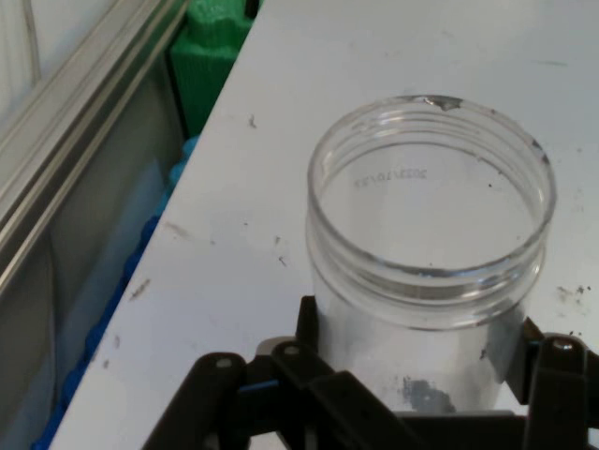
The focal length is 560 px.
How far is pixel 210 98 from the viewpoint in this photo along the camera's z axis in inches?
29.98

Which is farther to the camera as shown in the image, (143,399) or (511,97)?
(511,97)

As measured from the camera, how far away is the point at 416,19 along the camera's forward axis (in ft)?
1.928

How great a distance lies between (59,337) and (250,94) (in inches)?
15.93

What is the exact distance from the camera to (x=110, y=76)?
569mm

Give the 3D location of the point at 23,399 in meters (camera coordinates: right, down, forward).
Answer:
(-0.316, 0.199, 0.655)

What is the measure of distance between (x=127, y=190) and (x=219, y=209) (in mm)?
440

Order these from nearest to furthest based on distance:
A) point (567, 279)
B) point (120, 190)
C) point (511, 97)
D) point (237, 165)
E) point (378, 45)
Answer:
point (567, 279) < point (237, 165) < point (511, 97) < point (378, 45) < point (120, 190)

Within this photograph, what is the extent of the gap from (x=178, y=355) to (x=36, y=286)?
35.4 cm

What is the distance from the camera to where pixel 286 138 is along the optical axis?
0.475 m

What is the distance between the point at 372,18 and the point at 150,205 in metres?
0.478

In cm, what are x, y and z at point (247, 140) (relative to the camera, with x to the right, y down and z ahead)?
(-4.3, -7.2, 47.5)

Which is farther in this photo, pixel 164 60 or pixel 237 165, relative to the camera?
pixel 164 60

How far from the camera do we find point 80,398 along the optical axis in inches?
13.11

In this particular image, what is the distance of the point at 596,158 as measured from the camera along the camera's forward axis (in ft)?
1.478

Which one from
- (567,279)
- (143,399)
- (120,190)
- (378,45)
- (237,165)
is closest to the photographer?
(143,399)

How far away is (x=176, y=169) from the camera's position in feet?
2.471

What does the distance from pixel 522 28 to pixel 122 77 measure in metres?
0.408

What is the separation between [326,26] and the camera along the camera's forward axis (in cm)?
58.3

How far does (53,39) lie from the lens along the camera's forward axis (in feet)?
1.919

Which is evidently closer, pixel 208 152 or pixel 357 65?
pixel 208 152

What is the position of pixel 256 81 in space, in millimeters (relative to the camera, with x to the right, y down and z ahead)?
(-39, -135, 526)

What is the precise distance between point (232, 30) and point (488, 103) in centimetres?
34.6
